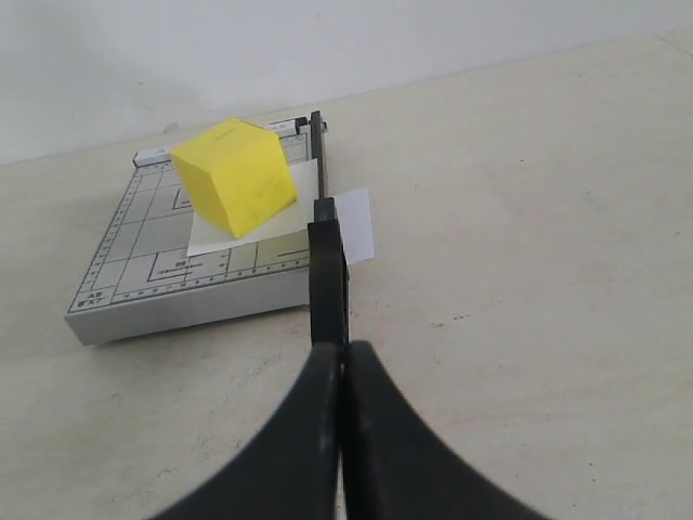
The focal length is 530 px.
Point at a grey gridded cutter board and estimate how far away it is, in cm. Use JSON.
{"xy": [141, 287], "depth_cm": 37.1}
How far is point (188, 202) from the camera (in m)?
0.45
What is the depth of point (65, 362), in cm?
38.4
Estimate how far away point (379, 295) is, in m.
0.37
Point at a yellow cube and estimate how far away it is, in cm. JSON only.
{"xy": [232, 167], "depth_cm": 37.1}
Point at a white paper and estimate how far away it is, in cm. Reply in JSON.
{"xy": [208, 238], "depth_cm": 40.2}
